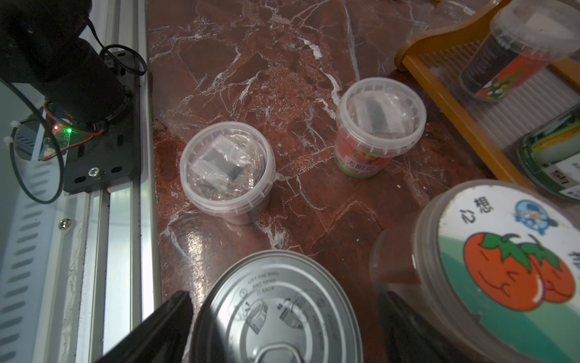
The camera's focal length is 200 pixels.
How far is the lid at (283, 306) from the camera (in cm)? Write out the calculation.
Real size ≈ 7.0 cm
Opposite edges: (202, 306), (351, 306)
Apparent size = 351 - 202 = 149 px
Depth = focal length × real size / apparent size = 200 × 7.0 / 149 = 9.4 cm
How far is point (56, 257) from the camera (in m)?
0.181
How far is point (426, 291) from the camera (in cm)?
10.4
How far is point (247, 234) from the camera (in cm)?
19.0
